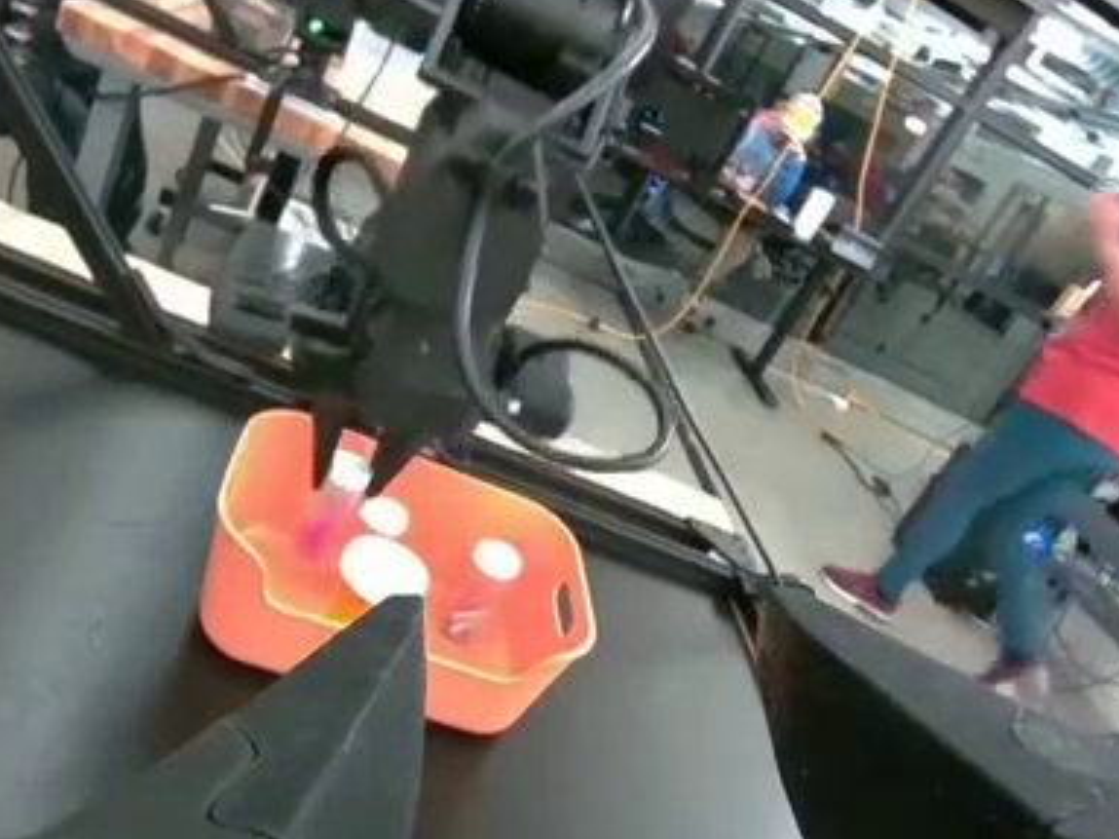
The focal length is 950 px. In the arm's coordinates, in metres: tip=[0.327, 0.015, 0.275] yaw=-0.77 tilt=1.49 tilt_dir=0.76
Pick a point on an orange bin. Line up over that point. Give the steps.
Orange bin: at (279, 603)
Where the gripper would land: below the picture
Offset right in the picture ≈ -0.033 m
Offset up in the picture ≈ 0.280 m
Picture right, in the arm's axes = (cos(yaw), sin(yaw)) = (cos(-0.77), sin(-0.77)) = (0.718, -0.696)
Picture up, in the arm's axes = (-sin(yaw), cos(yaw)) = (0.696, 0.718)
Move = offset right · picture right + offset up · picture up = -0.033 · (0.718, -0.696) + 0.280 · (0.696, 0.718) = (0.171, 0.224) m
Goal = tip + move = (0.327, 0.015) + (0.171, 0.224) = (0.498, 0.239) m
Distance to move = √(0.171² + 0.224²) = 0.282 m
Already lined up (within 0.02 m)? 0.282 ≥ 0.02, so no
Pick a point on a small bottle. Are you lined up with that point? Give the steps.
Small bottle: at (492, 571)
Where the gripper would land: below the picture
Offset right in the picture ≈ 0.066 m
Offset up in the picture ≈ 0.362 m
Picture right, in the arm's axes = (cos(yaw), sin(yaw)) = (cos(-0.77), sin(-0.77)) = (0.718, -0.696)
Picture up, in the arm's axes = (-sin(yaw), cos(yaw)) = (0.696, 0.718)
Move = offset right · picture right + offset up · picture up = 0.066 · (0.718, -0.696) + 0.362 · (0.696, 0.718) = (0.299, 0.214) m
Goal = tip + move = (0.327, 0.015) + (0.299, 0.214) = (0.626, 0.229) m
Distance to move = √(0.299² + 0.214²) = 0.368 m
Lined up (within 0.02 m)? 0.368 ≥ 0.02, so no
